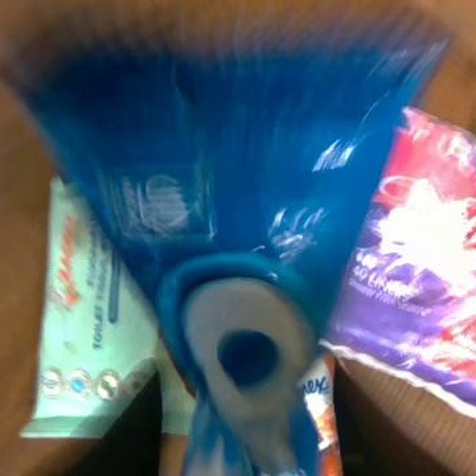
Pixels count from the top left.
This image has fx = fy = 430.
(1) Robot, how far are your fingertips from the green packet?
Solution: Around 135 mm
